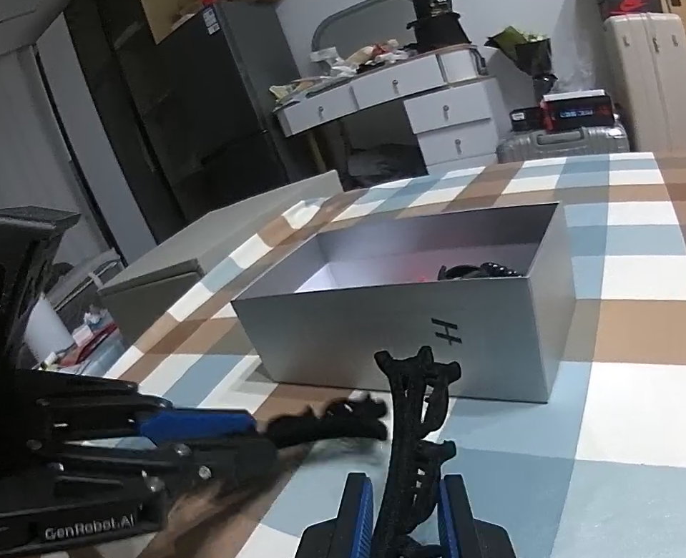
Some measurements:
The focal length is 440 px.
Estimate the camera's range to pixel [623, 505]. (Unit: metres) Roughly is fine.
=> 0.11 m
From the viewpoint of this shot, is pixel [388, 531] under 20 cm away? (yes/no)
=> Yes
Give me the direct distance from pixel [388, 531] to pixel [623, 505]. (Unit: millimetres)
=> 88 mm
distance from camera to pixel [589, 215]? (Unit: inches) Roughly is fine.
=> 14 in
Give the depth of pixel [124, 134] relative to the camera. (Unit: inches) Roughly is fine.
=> 101 in
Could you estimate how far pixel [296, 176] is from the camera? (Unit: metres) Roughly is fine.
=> 2.19 m
